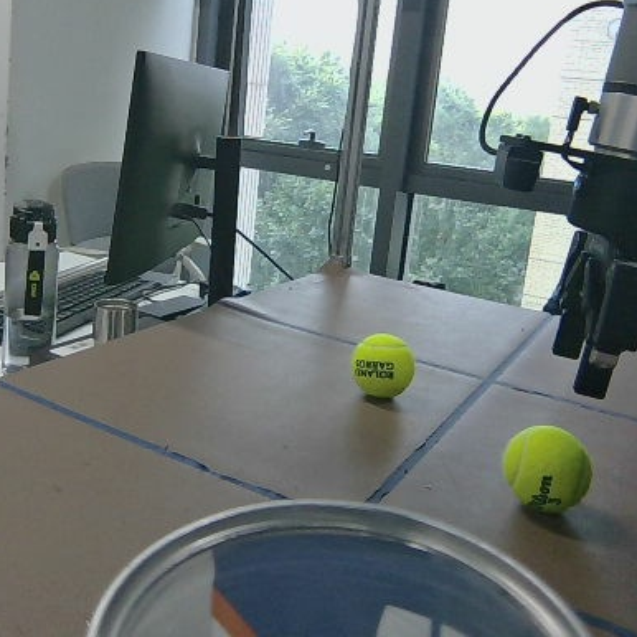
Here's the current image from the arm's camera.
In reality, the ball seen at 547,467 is 6.5 centimeters wide.
